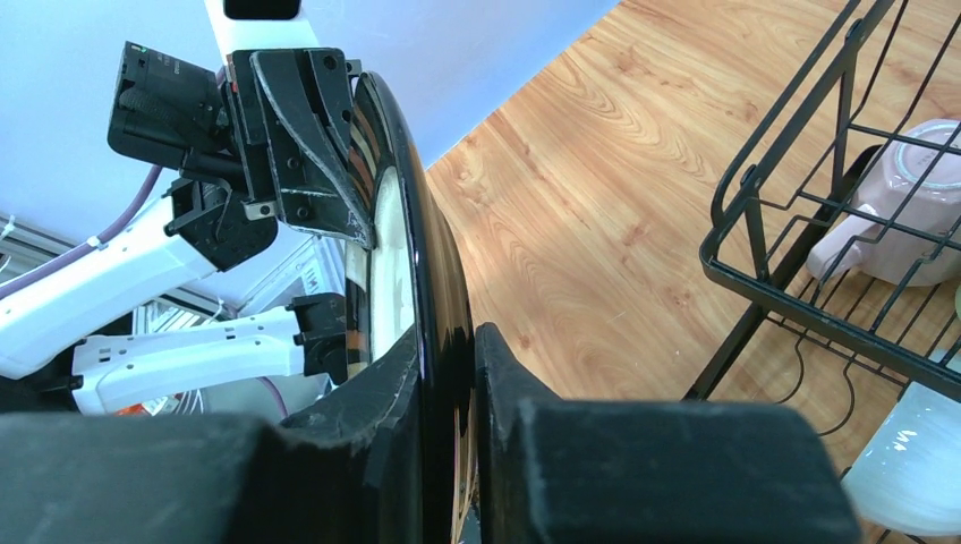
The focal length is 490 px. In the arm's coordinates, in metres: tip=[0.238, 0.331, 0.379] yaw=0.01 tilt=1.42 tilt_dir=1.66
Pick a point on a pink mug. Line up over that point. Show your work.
Pink mug: pixel (885, 260)
Going straight down, the gripper lands at: (670, 470)
Error right in the picture ≈ 0.188 m
Error up in the picture ≈ 0.123 m
Picture right, in the arm's axes = (cos(yaw), sin(yaw)) = (cos(0.01), sin(0.01)) = (1.000, 0.010)
Picture up, in the arm's axes = (-sin(yaw), cos(yaw)) = (-0.010, 1.000)
Move = error right · picture right + error up · picture up = 0.188 · (1.000, 0.010) + 0.123 · (-0.010, 1.000) = (0.187, 0.125) m
Target = tip + move = (0.238, 0.331) + (0.187, 0.125) = (0.425, 0.456) m
Length of the move = √(0.187² + 0.125²) = 0.225 m
Already lined up (within 0.02 m)? 0.225 ≥ 0.02, so no
